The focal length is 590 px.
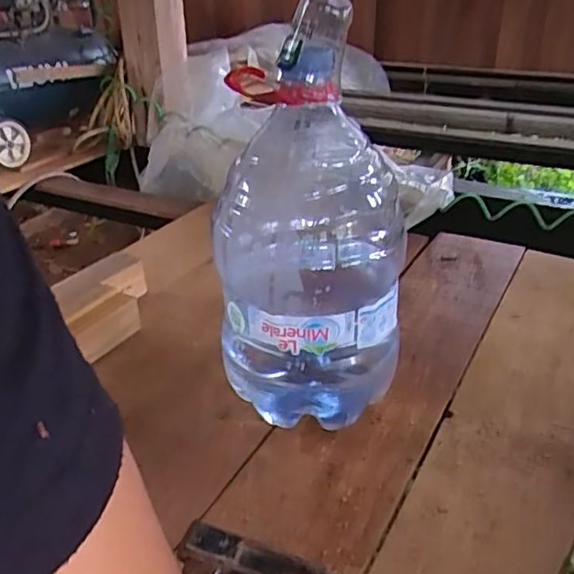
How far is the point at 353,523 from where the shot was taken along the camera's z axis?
0.669 meters

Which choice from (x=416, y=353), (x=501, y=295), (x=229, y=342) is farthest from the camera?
(x=501, y=295)

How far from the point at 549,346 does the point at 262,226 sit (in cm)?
49.9

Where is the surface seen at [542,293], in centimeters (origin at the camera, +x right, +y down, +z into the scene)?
(47.0, 1.2, 108.9)

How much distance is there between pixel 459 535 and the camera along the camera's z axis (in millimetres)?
661

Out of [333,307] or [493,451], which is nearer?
[333,307]

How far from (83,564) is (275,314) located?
55.0 cm

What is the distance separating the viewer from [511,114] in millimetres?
2544

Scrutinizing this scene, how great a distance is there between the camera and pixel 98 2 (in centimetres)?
197.6

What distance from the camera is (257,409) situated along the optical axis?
0.809m

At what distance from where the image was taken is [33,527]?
141 mm

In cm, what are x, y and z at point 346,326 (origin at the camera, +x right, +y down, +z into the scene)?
(7.0, 4.7, 69.6)

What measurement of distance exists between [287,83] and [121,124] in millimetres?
1323

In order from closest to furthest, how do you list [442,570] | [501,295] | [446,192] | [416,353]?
[442,570]
[416,353]
[501,295]
[446,192]

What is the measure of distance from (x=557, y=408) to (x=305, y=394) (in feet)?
1.158

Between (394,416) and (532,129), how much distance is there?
2100 millimetres

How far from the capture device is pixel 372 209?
2.162 feet

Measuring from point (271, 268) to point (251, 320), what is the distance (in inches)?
5.02

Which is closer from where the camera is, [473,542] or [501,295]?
[473,542]

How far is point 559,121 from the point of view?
7.919ft

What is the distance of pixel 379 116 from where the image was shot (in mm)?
2344

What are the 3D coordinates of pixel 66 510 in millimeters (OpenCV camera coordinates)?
(-56, 57, 148)
